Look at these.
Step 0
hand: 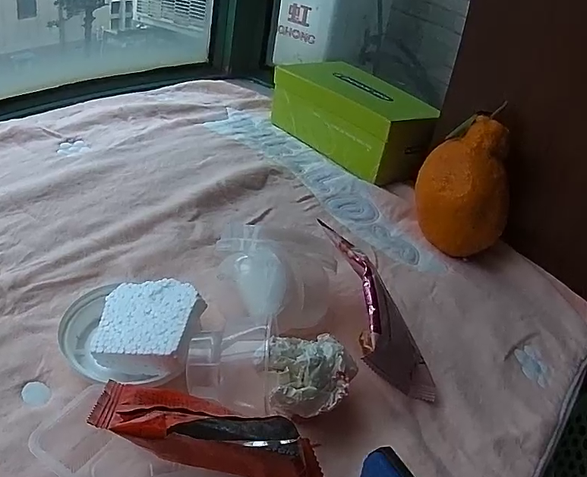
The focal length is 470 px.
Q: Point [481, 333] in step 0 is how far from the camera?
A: 39.0 cm.
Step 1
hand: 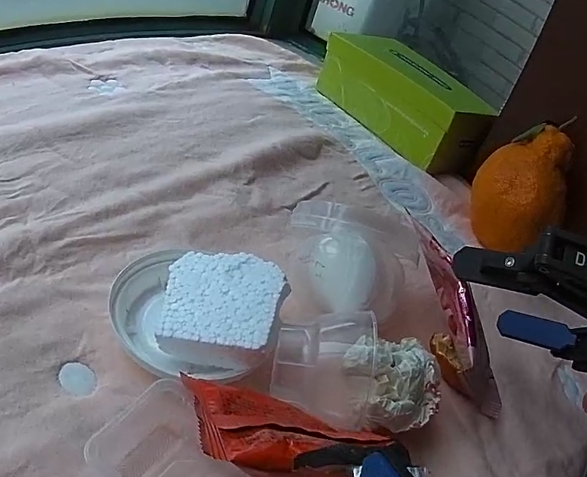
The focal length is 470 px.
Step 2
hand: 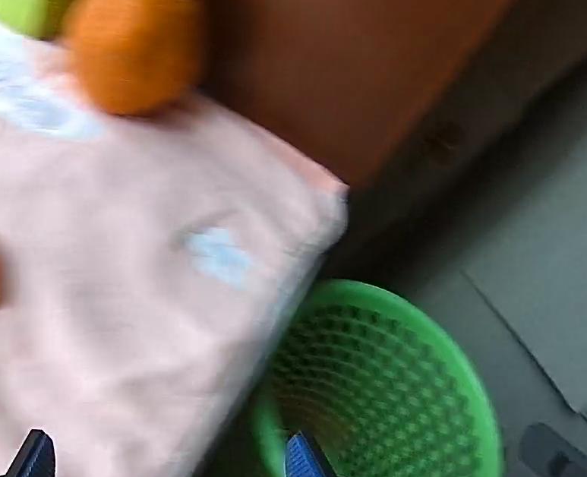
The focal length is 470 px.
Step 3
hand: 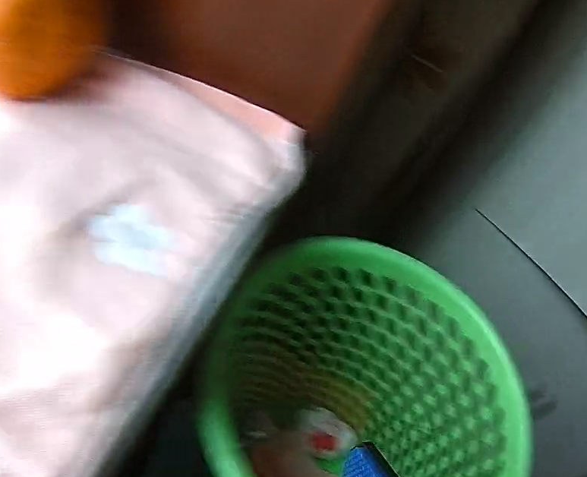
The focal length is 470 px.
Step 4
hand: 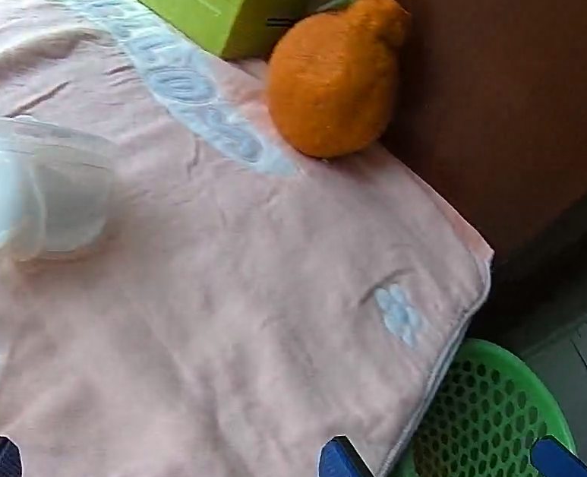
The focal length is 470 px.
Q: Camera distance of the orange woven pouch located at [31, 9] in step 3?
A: 23.4 cm.
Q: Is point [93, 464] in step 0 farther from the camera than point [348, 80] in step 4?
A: No.
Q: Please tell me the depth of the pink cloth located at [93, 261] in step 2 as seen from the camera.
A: 24.0 cm.
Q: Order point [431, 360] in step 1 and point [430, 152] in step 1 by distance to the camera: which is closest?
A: Point [431, 360] in step 1.
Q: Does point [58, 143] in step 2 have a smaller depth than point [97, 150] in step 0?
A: Yes.
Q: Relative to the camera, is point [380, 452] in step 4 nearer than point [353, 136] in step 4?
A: Yes.
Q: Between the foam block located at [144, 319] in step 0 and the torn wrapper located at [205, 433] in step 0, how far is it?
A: 11.2 cm.
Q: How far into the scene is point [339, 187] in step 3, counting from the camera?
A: 75.9 cm.
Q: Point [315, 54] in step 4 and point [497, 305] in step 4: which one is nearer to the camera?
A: Point [315, 54] in step 4.
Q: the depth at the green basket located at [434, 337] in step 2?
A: 47.0 cm.
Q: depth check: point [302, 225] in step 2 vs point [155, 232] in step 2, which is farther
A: Point [302, 225] in step 2.
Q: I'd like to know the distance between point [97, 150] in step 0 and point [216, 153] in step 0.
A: 14.3 cm.
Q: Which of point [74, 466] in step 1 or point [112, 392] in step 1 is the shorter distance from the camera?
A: Point [74, 466] in step 1.
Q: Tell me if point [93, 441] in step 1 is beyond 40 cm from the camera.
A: No.
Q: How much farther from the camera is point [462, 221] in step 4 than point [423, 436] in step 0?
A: 14.3 cm.
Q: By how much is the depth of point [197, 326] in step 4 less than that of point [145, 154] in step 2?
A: 8.8 cm.
